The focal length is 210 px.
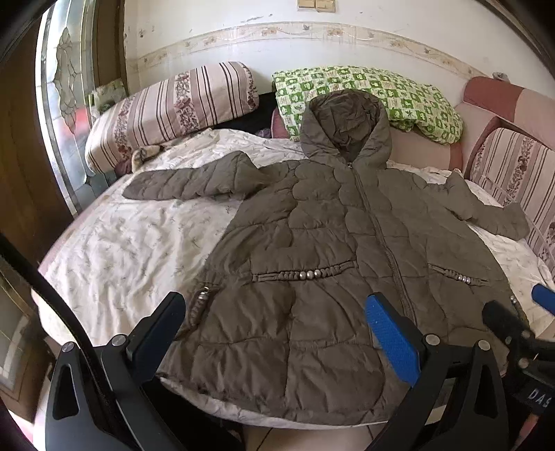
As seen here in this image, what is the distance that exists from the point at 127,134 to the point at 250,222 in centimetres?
67.2

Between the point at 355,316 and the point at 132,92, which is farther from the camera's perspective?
the point at 132,92

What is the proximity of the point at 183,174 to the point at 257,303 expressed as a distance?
438mm

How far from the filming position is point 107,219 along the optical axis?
1.310 feet

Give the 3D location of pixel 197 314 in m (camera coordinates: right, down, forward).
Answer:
(-0.086, 0.090, 0.210)

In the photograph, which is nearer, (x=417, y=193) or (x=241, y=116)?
(x=417, y=193)

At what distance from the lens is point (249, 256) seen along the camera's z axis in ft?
0.945

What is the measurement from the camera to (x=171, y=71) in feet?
2.618

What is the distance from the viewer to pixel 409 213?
376mm

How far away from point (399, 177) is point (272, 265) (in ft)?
1.501

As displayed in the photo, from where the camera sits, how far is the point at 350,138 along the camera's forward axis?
580 millimetres

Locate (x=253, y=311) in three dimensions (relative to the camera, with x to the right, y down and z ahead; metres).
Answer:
(-0.025, 0.088, 0.223)

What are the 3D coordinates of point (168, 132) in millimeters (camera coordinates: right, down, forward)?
(-394, -365, 652)

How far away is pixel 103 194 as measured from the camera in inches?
21.93

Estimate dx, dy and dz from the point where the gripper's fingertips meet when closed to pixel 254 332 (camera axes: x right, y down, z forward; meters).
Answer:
(-0.022, 0.065, 0.065)

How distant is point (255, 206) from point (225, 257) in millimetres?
126

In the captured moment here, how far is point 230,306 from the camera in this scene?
0.740ft

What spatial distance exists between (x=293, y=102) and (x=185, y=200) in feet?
1.555

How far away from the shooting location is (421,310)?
0.198m

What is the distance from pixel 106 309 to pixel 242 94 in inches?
29.17

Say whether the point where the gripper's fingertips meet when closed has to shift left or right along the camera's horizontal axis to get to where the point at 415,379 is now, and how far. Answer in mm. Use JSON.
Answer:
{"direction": "right", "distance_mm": 49}

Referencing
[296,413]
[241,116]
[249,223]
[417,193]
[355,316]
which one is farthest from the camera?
[241,116]

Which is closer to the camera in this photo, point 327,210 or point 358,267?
point 358,267

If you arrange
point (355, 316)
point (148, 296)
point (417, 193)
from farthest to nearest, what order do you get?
point (417, 193) > point (148, 296) > point (355, 316)

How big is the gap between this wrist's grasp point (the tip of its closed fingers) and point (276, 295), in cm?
11.6

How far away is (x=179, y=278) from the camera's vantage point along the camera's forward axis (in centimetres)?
27.2

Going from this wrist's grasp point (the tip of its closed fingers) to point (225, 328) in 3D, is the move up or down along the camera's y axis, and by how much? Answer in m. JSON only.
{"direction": "down", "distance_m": 0.064}
